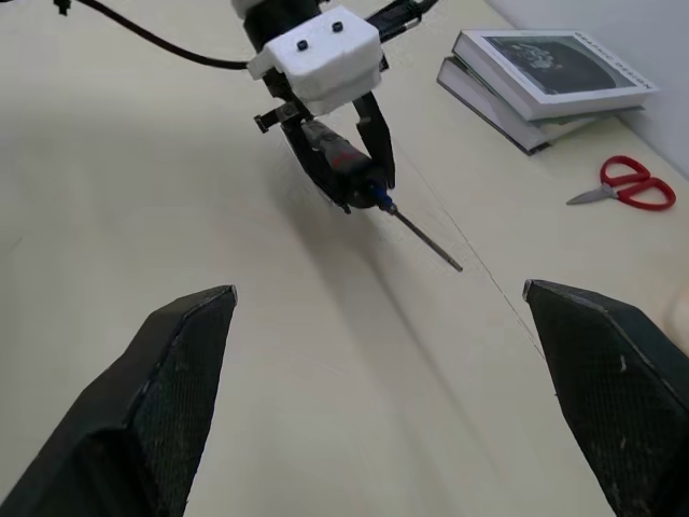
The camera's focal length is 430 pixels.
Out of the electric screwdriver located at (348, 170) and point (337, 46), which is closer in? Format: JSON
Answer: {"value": "point (337, 46)"}
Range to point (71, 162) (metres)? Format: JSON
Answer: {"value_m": 0.336}
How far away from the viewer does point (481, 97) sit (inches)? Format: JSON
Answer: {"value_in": 20.3}
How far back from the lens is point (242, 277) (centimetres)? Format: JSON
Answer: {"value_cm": 30.7}
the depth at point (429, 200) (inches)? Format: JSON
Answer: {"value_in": 16.0}
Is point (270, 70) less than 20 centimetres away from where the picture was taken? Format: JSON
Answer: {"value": false}
